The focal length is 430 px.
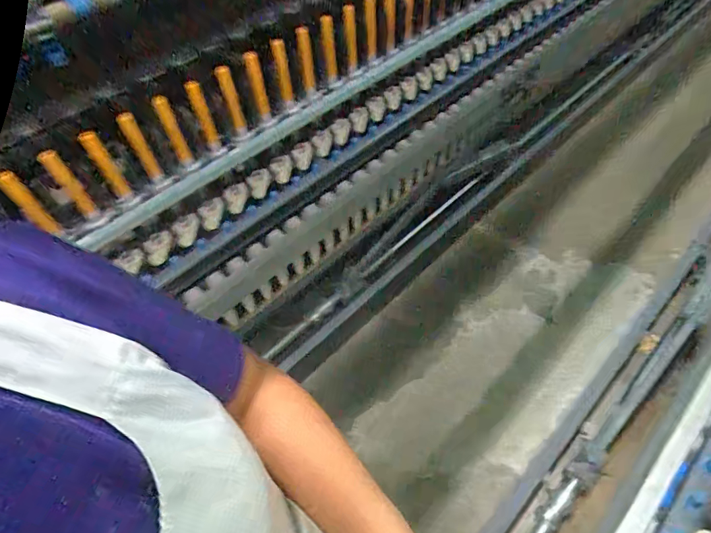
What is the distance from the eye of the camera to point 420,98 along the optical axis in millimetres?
1223

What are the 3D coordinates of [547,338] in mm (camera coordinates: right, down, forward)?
(695, 260, 1544)

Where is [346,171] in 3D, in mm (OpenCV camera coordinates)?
(-28, -295, 1325)

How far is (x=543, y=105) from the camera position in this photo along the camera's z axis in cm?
148.1

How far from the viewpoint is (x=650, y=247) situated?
168.6cm

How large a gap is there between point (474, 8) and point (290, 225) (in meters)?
0.770

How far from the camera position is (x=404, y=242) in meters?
1.651

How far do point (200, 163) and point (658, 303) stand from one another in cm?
148.9

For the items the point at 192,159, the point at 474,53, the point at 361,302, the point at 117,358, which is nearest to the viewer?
the point at 117,358

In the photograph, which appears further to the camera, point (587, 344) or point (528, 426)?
point (587, 344)

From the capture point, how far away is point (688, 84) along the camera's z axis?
1492mm

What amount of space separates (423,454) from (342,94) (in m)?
1.134

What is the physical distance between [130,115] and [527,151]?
1333mm

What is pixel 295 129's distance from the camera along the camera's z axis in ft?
3.400

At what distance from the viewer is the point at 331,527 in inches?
13.37

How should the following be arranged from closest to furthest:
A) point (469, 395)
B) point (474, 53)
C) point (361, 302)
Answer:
point (474, 53)
point (469, 395)
point (361, 302)

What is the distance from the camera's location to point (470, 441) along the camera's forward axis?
134.8 centimetres

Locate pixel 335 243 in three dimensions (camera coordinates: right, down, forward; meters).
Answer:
(-0.070, -0.079, 1.472)

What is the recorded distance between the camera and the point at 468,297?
1.566 m

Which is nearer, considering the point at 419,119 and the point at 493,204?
the point at 419,119

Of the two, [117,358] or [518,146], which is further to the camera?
[518,146]

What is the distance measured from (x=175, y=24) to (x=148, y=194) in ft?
1.045

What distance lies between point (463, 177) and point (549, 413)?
87.8cm
